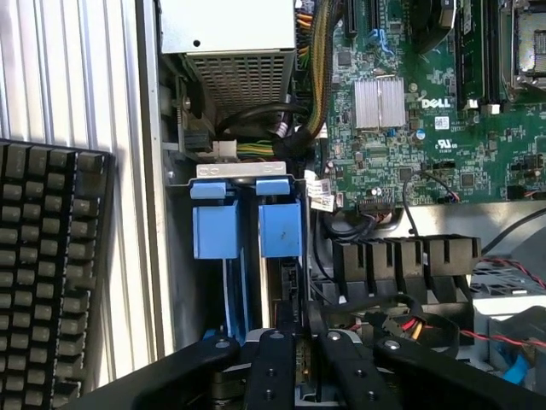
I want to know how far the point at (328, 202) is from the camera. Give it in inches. Roughly 10 in from the viewpoint.
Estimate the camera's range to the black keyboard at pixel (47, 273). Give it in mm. It's about 290 mm away.
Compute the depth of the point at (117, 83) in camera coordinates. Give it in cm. The point at (117, 83) sits about 32 cm away.
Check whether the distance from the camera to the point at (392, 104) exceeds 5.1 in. Yep.
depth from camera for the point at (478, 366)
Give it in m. Maybe 0.23 m.
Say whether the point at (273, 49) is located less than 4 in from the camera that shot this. Nope.
